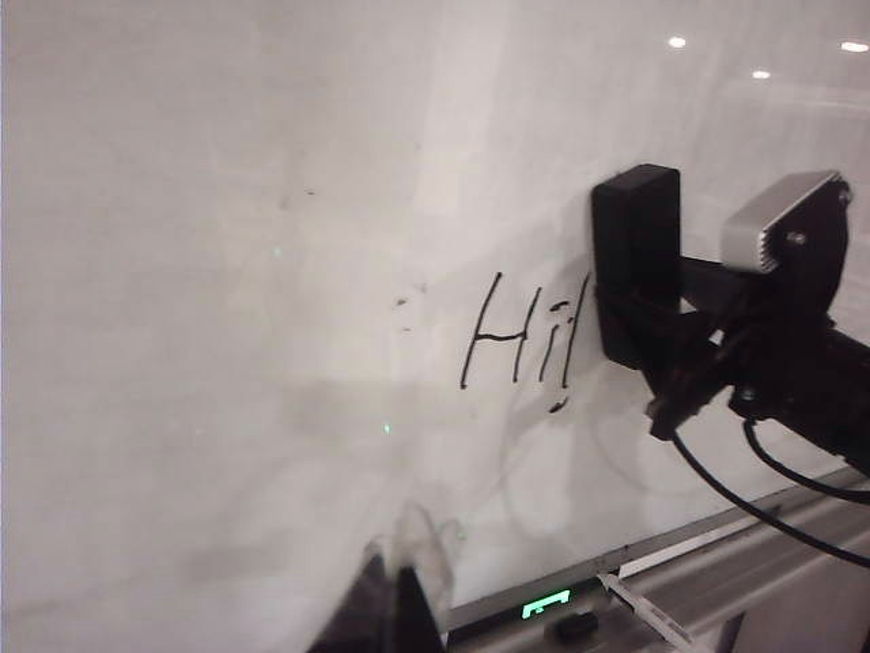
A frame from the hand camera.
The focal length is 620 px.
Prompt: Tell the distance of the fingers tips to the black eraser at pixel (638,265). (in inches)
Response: 11.8 in

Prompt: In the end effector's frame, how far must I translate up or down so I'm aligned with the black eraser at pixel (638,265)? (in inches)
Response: down: 2.5 in

